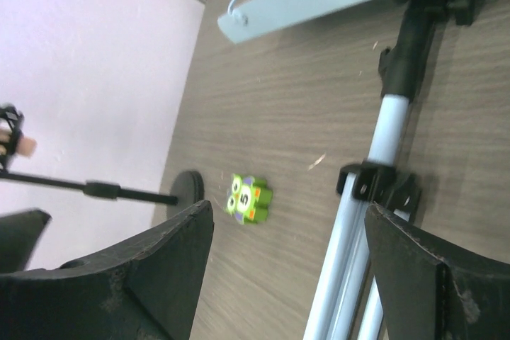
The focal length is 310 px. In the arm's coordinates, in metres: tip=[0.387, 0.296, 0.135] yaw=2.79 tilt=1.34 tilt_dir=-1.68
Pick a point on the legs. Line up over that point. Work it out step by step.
Legs: pixel (353, 256)
Where the gripper would land: (405, 237)
Offset right in the picture ~ -0.035 m
Offset up in the picture ~ -0.012 m
Picture right, in the arm's axes = (cos(yaw), sin(yaw)) = (cos(2.79), sin(2.79)) = (-0.939, 0.344)
Picture up, in the arm's axes = (-sin(yaw), cos(yaw)) = (-0.344, -0.939)
Move = offset right * picture right + offset up * picture up = -0.035 * (-0.939, 0.344) + (-0.012) * (-0.344, -0.939) = (0.037, -0.001) m
New position = tip + move = (0.387, 0.296) + (0.037, -0.001) = (0.424, 0.295) m
Length of the move = sqrt(0.037**2 + (-0.001)**2) = 0.037 m
Already lined up (within 0.02 m)? 0.037 >= 0.02, so no
